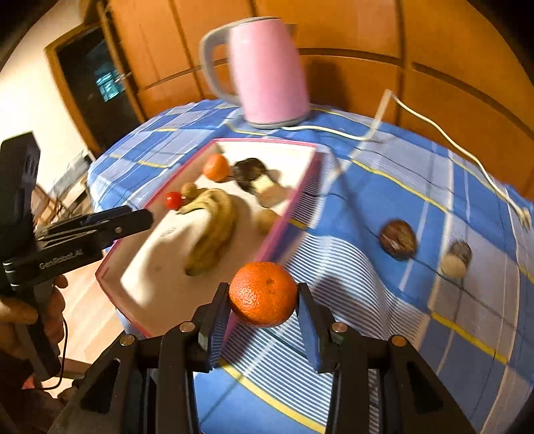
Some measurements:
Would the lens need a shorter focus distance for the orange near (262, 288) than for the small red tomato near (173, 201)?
Yes
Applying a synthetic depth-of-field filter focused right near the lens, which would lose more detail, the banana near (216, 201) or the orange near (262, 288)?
The banana
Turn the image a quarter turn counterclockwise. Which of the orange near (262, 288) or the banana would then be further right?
The orange
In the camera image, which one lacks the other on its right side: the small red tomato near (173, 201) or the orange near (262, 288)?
The orange
